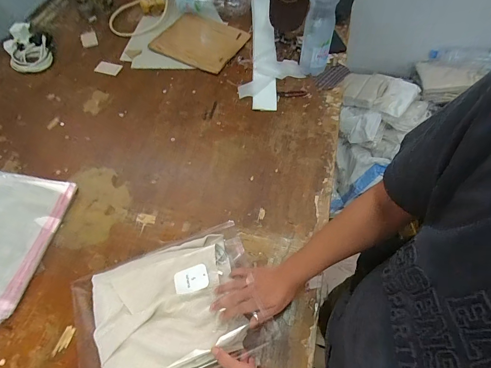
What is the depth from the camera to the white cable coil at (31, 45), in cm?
93.5
